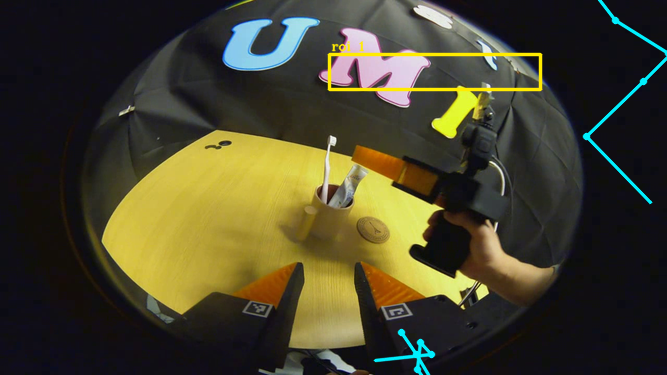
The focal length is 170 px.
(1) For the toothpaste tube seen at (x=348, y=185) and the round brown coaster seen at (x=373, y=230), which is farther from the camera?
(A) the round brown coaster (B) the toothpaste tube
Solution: A
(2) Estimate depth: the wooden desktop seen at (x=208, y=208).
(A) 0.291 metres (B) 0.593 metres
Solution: A
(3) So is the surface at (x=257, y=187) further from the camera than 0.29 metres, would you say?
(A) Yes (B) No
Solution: A
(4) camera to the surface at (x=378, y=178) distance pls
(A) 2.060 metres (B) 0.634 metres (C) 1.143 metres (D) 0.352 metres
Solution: B
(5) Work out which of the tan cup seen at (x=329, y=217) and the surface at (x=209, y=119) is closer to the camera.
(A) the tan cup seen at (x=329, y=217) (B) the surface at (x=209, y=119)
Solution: A
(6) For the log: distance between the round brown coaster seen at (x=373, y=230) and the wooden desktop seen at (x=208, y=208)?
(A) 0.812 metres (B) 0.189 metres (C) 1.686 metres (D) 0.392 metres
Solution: D
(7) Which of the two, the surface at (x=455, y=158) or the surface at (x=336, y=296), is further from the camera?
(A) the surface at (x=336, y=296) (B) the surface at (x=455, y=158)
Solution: B
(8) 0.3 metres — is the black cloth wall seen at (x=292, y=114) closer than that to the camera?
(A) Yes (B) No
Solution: B
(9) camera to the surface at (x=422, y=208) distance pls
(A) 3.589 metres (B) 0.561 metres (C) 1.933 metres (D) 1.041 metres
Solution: B
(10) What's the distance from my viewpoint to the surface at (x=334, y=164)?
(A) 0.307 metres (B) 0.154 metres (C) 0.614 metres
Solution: C
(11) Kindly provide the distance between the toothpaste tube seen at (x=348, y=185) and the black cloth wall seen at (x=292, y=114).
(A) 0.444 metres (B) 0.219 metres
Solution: A
